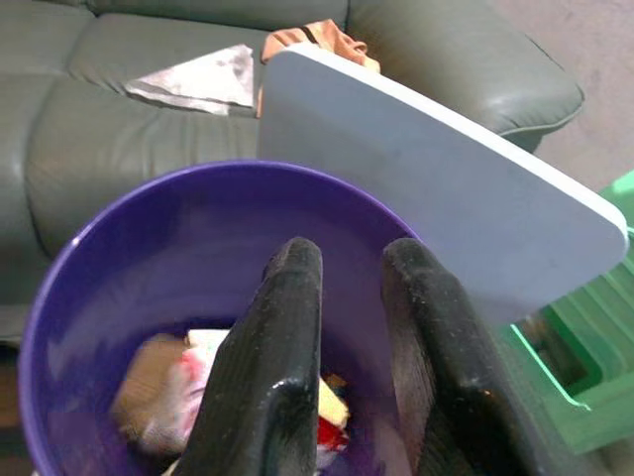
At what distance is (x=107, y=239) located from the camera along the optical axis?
11.40 inches

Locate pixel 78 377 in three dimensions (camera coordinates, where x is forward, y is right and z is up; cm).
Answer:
(28.5, -16.9, -10.4)

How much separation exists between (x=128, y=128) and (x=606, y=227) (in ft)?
1.882

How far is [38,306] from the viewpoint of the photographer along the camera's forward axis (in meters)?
0.229

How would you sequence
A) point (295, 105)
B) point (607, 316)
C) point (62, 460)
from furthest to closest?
1. point (607, 316)
2. point (295, 105)
3. point (62, 460)

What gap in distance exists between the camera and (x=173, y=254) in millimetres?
369

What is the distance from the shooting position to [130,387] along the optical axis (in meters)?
0.367

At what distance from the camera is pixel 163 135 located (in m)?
0.570

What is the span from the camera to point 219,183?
1.106 ft

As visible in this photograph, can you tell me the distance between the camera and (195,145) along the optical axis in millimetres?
572

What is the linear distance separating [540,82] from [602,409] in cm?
50.6

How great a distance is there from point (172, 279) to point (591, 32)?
3.595 feet

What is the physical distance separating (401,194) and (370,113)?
0.088m

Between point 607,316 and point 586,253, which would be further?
point 607,316

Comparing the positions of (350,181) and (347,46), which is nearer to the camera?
(350,181)

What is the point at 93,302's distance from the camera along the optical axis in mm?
297

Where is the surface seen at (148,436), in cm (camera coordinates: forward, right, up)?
(35.2, -14.8, -18.0)

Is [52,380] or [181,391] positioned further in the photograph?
[181,391]

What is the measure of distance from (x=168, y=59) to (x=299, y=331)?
778 mm

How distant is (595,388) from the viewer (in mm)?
610

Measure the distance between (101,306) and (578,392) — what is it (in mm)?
705

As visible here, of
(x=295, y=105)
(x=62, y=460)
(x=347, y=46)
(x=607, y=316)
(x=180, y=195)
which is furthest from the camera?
(x=347, y=46)

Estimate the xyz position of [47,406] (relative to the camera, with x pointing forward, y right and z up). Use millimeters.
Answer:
(226, -151, -98)
